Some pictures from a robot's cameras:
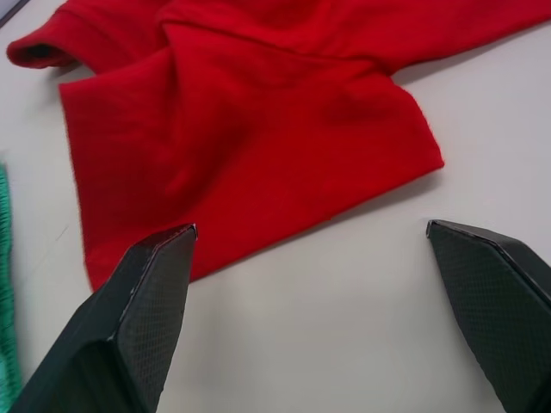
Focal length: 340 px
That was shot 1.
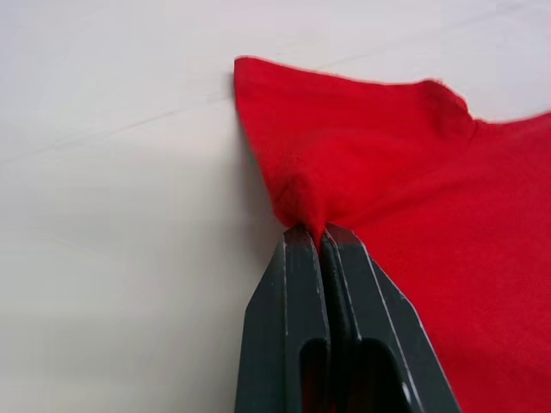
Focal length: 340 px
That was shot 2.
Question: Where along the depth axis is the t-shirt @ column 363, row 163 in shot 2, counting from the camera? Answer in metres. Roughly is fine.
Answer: Somewhere near 0.13 m.

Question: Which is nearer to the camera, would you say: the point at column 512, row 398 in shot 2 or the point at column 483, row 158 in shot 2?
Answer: The point at column 512, row 398 in shot 2, by the look of it.

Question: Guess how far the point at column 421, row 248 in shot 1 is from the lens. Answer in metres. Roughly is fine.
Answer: It's about 0.10 m away.

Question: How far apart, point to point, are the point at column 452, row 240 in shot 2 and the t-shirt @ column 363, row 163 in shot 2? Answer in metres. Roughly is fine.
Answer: Looks like 0.04 m.

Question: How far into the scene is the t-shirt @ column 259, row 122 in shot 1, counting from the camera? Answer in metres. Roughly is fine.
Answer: I'd estimate 0.12 m.

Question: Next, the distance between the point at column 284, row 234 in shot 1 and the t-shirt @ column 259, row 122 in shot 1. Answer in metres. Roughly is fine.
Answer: Around 0.04 m, point to point.

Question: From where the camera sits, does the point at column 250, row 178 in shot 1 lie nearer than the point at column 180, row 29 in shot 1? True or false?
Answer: True

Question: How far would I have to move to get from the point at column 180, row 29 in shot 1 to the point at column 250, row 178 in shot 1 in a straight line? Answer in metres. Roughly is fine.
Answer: Close to 0.08 m.

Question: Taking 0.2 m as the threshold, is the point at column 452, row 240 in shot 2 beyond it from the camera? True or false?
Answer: False

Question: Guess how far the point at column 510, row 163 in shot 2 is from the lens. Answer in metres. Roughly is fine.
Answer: The depth is 0.14 m.

